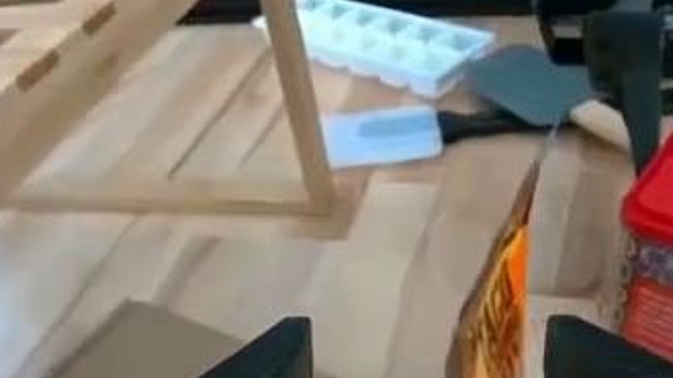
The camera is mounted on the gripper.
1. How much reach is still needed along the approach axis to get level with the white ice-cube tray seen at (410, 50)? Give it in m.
0.416 m or so.
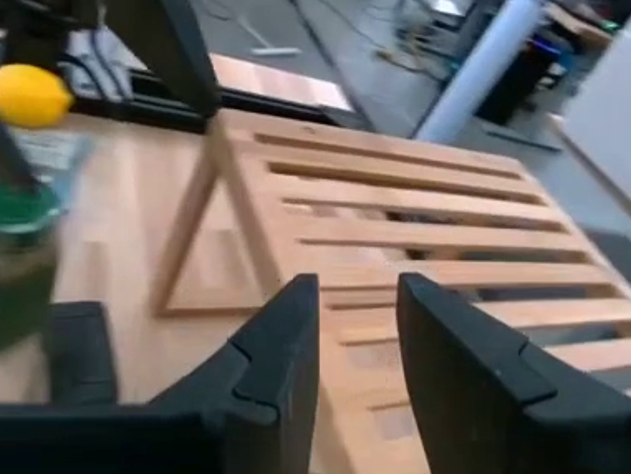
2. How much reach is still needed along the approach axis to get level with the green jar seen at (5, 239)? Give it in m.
0.141 m or so.
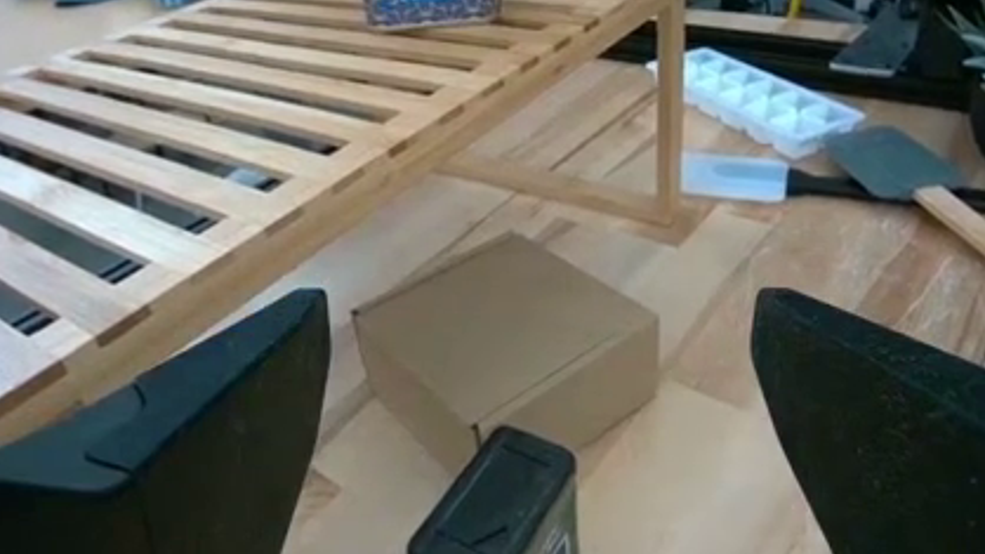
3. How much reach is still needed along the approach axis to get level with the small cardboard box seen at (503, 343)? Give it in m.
0.216 m or so.
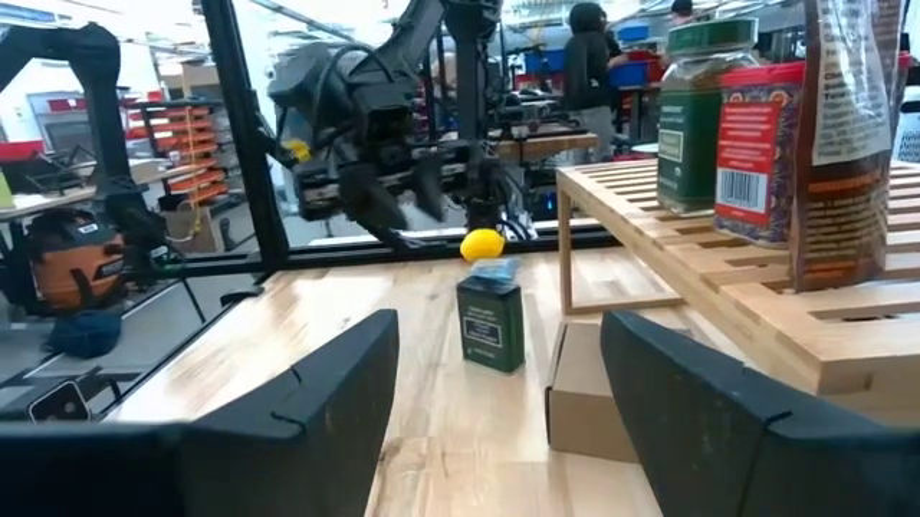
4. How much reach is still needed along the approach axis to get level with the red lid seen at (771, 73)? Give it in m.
0.121 m or so.
